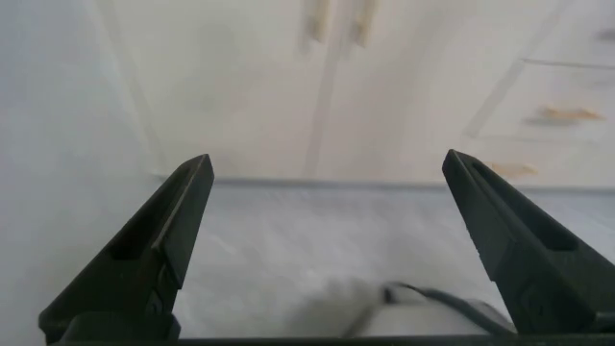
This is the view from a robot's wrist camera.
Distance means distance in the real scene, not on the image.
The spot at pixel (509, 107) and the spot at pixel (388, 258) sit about 51.4 centimetres from each other.
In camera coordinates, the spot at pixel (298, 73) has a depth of 64.9 centimetres.
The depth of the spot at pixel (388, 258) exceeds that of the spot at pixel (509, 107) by 18.5 centimetres.
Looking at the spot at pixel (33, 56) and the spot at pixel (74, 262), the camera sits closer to the spot at pixel (33, 56).
